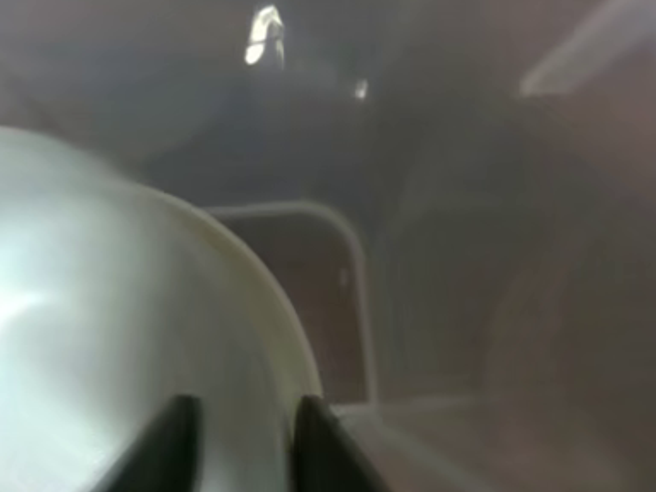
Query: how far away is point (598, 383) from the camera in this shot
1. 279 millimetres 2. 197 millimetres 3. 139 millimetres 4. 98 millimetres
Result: 2.
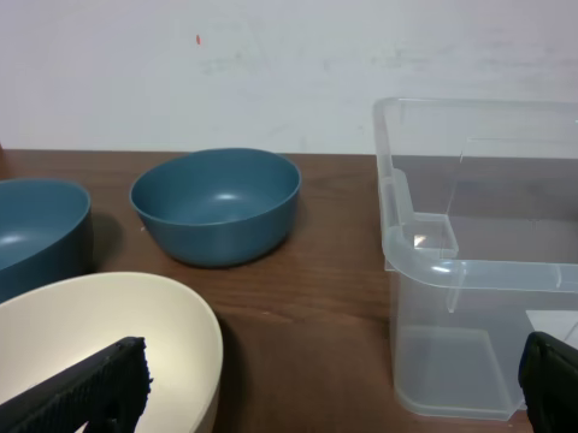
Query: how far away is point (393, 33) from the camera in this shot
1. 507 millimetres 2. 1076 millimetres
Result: 1.
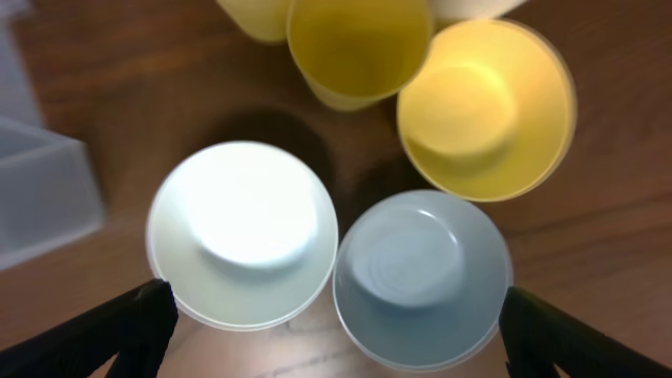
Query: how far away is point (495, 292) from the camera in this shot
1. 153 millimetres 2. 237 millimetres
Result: 2.
